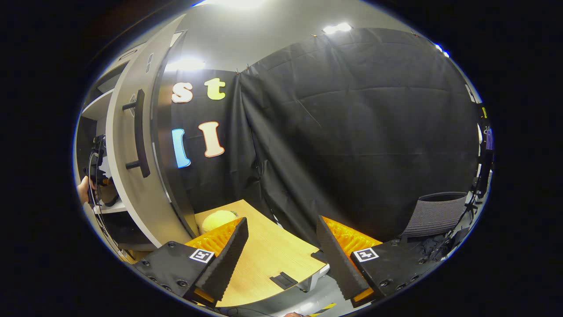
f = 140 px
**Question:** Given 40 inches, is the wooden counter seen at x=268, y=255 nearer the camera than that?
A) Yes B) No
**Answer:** A

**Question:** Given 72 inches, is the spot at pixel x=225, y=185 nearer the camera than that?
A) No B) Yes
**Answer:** B

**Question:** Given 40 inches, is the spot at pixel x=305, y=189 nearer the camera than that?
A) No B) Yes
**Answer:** B

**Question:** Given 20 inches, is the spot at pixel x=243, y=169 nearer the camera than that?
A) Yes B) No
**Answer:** B

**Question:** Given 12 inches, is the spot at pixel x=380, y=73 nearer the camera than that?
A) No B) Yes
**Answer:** A

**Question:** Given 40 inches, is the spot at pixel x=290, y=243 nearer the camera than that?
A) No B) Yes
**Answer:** B

